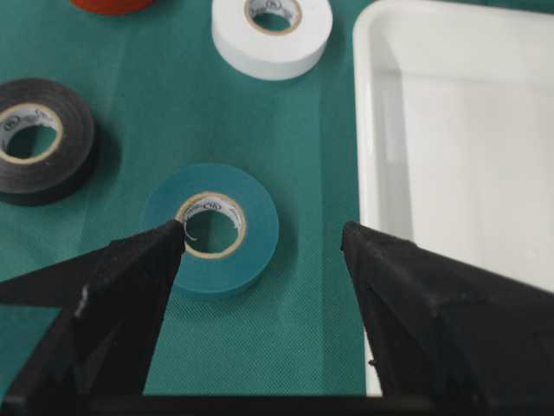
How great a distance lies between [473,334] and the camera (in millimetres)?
82

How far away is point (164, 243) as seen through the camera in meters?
0.14

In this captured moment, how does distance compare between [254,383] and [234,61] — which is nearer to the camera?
[254,383]

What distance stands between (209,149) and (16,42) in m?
0.14

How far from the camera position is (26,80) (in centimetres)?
31.5

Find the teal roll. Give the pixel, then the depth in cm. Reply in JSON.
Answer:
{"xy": [255, 233], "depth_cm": 29.7}

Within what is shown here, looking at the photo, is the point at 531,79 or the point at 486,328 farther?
the point at 531,79

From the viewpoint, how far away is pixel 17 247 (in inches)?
11.66

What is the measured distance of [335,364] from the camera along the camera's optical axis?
29.3 centimetres

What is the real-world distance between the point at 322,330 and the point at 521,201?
150mm

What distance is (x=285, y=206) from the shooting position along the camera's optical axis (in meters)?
0.32

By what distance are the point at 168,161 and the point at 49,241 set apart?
78 mm

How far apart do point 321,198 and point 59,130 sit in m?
0.15

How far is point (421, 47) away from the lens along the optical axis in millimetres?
358

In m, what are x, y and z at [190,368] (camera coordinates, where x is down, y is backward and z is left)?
(0.077, -0.284, 0.042)

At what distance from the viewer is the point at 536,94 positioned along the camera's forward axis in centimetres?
37.7

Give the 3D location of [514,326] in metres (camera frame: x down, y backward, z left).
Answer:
(0.016, -0.082, -0.035)
